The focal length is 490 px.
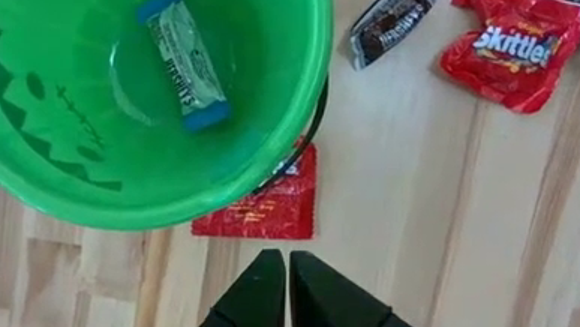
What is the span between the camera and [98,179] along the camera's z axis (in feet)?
0.749

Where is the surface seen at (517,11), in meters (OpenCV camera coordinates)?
(0.142, -0.095, 0.324)

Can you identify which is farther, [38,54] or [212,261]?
[212,261]

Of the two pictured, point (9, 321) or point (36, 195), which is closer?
point (36, 195)

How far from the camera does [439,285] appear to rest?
1.151 ft

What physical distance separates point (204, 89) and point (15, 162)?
0.413ft

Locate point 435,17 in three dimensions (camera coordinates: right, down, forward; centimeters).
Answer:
(9.5, -9.6, 33.6)

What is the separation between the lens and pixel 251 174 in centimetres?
19.1

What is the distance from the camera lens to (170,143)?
30.7cm

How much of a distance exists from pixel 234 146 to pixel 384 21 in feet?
0.439

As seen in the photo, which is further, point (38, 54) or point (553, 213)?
point (553, 213)

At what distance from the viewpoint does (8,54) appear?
228 mm

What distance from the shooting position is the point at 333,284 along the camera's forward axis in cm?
8.6

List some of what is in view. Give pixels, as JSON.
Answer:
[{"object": "green bucket", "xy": [255, 107]}]

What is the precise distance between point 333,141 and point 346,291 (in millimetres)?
256

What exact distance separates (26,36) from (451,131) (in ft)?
0.883

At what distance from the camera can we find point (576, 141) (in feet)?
1.149

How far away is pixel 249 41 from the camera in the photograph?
11.80 inches
